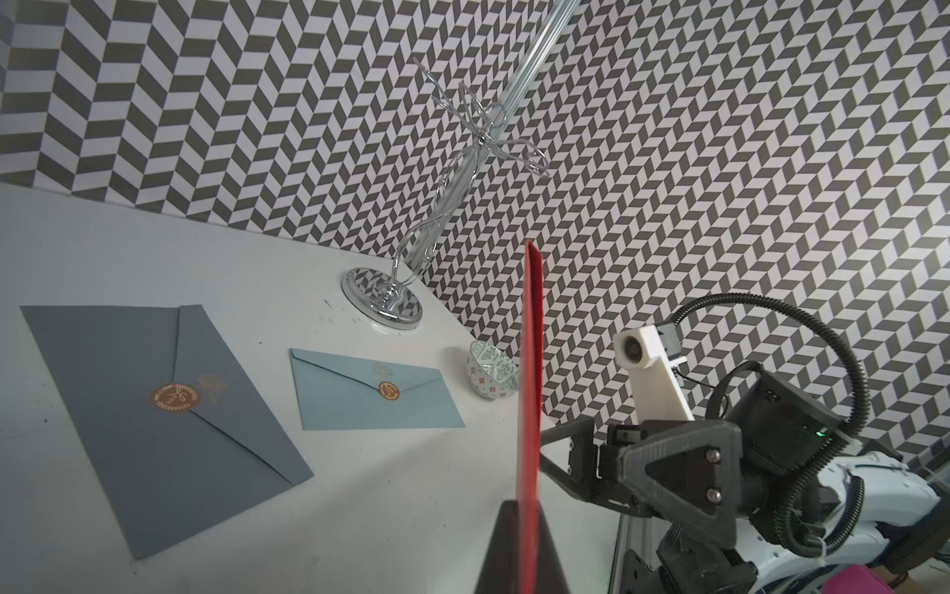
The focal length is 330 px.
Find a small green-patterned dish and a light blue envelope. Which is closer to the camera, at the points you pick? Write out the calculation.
Small green-patterned dish: pixel (483, 364), depth ≈ 60.6 cm
Light blue envelope: pixel (341, 401), depth ≈ 38.5 cm
Depths: 38.5 < 60.6
Answer: light blue envelope
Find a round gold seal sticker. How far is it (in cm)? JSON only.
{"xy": [387, 388], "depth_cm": 44.7}
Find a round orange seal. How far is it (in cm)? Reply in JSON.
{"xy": [176, 397], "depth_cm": 28.1}
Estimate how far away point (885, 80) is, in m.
0.533
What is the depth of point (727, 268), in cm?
62.0
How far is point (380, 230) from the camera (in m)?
0.736
